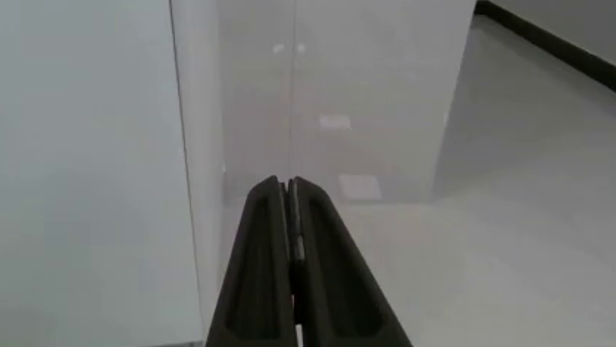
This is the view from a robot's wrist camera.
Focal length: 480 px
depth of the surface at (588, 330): 0.970 m
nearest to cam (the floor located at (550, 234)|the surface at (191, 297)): the surface at (191, 297)
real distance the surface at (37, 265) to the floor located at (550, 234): 1.106 m
